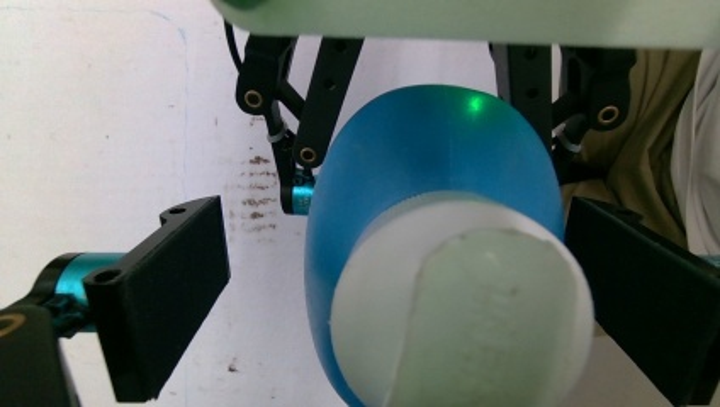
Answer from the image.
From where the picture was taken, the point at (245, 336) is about 31.4cm away.
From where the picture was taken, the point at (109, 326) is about 6.3cm away.
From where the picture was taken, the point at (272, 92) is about 10.9cm away.
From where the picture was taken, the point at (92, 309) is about 6.2cm away.
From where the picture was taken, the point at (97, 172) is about 30.7cm away.
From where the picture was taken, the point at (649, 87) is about 39.5cm away.
